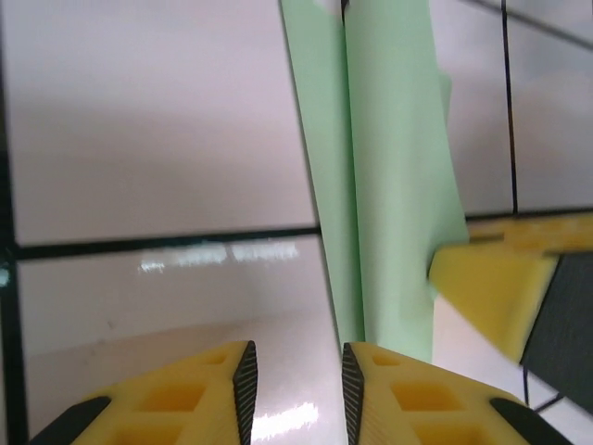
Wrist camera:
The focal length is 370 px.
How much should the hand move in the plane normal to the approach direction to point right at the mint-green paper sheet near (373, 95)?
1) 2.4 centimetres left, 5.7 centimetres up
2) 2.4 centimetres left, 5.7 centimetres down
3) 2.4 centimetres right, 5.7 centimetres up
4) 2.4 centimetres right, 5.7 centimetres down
3
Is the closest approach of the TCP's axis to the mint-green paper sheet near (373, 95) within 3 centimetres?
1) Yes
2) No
2
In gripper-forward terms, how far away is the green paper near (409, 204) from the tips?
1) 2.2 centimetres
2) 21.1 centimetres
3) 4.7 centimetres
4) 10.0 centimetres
3
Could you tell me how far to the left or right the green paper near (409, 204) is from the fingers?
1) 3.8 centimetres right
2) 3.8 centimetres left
1
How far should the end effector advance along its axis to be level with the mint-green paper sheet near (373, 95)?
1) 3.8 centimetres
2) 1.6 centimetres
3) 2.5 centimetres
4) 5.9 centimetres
4
